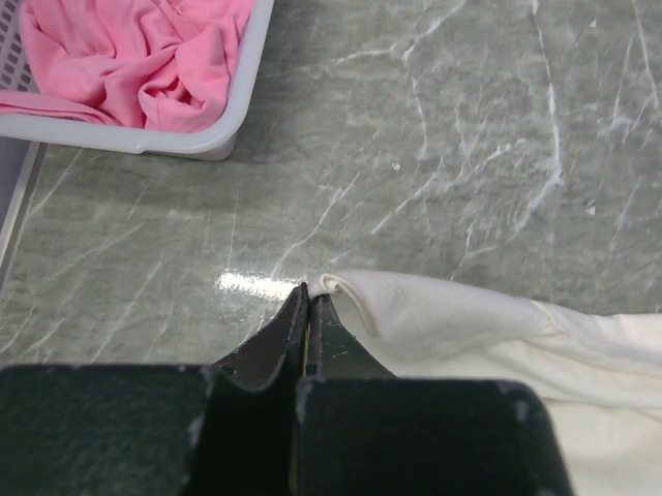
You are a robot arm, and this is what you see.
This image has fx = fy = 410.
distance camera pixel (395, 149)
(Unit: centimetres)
37.1 centimetres
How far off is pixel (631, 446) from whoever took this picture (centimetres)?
29.4 centimetres
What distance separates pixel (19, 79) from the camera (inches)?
14.2 inches
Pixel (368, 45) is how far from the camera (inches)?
15.5 inches
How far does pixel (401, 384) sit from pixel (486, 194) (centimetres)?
36.0 centimetres
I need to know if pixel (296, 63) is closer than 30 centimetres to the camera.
nope
